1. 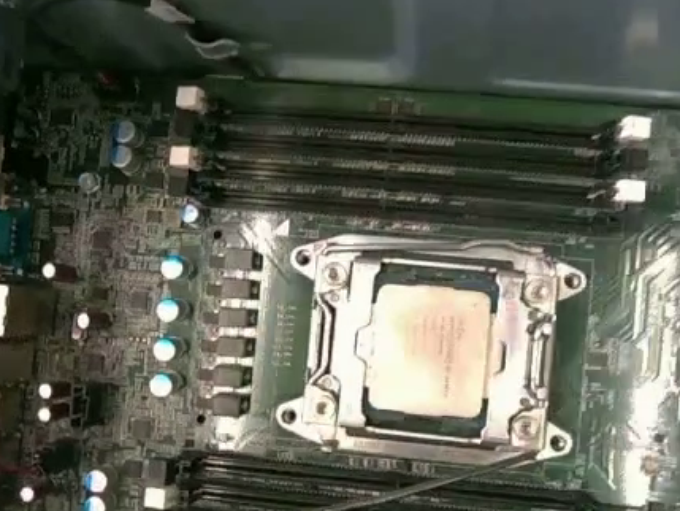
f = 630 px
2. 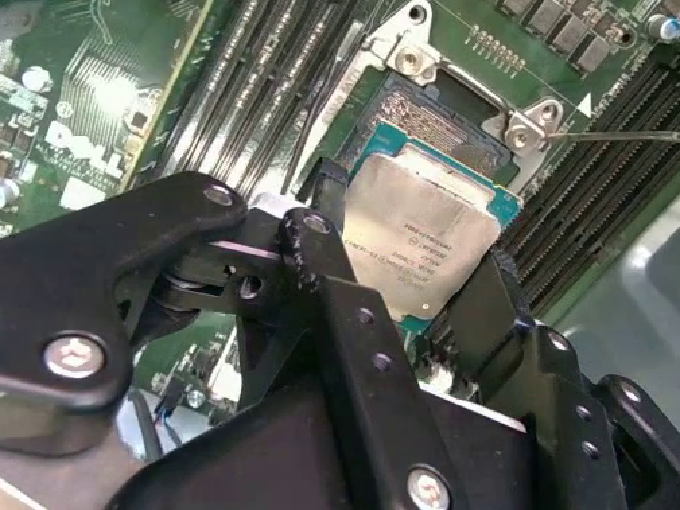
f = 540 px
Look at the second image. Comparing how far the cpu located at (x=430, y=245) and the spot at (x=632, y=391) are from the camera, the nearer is the spot at (x=632, y=391).
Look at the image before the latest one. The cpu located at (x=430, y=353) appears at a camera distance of 21.5 cm.
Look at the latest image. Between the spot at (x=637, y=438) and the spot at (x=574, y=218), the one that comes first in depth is the spot at (x=637, y=438).
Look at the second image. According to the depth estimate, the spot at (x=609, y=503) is 7.5 cm from the camera.
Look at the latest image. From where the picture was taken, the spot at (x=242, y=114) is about 18.2 cm away.
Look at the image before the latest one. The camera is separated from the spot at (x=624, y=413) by 21.2 cm.
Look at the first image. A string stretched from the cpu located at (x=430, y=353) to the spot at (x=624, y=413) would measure 7.3 cm.
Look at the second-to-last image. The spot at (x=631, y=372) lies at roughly 21.3 cm from the camera.
